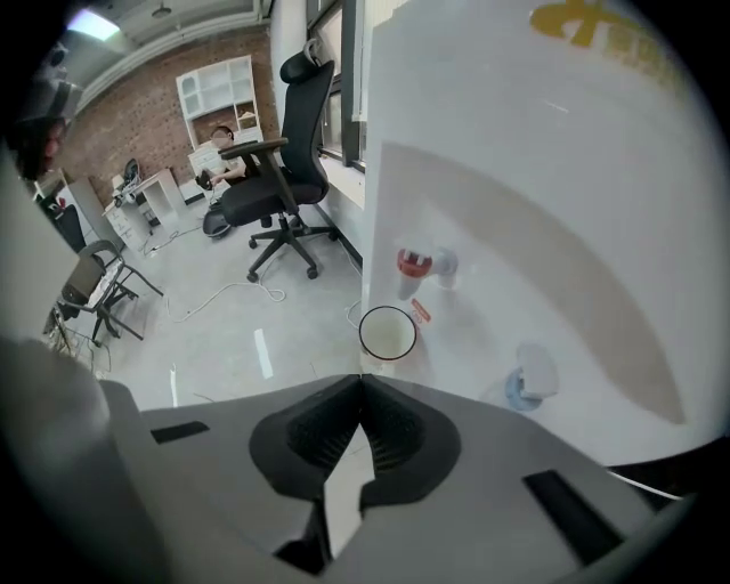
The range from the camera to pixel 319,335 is 0.799 meters.
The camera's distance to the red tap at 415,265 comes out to 0.117 meters.
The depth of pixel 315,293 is 0.953 meters.
